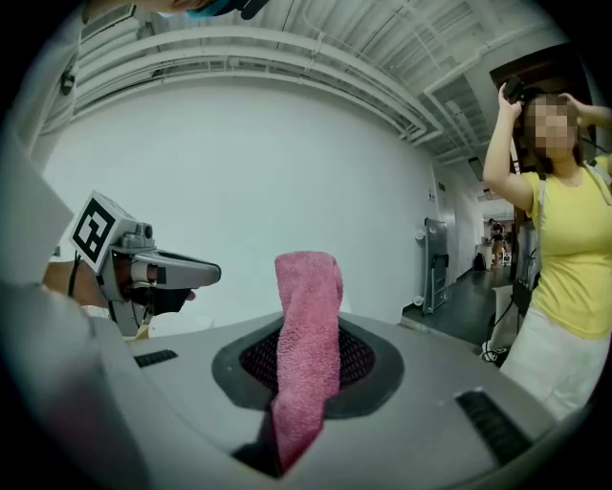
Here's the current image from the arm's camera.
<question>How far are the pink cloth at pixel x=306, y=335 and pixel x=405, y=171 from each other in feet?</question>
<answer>About 7.0 feet.</answer>
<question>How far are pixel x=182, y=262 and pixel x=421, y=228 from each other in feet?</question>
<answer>About 7.2 feet.</answer>
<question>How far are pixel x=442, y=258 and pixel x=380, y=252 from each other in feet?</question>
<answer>About 3.2 feet.</answer>
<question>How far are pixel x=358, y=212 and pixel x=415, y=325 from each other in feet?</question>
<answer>About 4.6 feet.</answer>
